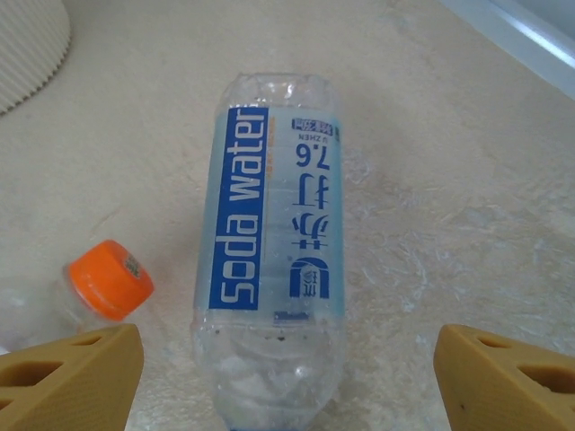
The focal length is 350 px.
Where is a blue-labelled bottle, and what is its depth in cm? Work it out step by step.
Pixel: (268, 327)
Opposite edges: (200, 252), (342, 252)
Apparent size = 342 − 200 = 142 px
Actual size ≈ 5.0 cm
Depth = focal length × actual size ÷ apparent size = 350 × 5.0 ÷ 142 = 12.3 cm
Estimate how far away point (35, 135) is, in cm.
20.7
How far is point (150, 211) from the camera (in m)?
0.188
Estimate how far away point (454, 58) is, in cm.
21.1
